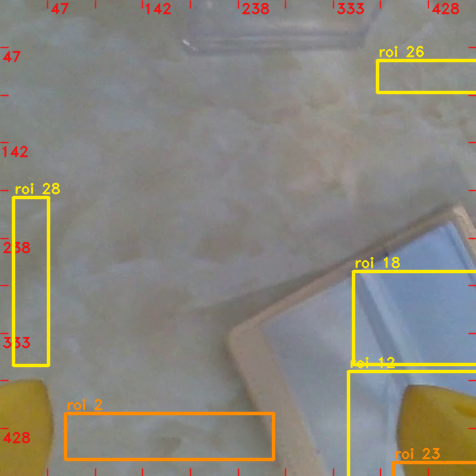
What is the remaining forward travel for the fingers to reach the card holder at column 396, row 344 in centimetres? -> about 12.4 cm
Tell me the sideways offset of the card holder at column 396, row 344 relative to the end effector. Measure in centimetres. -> 8.3 cm right
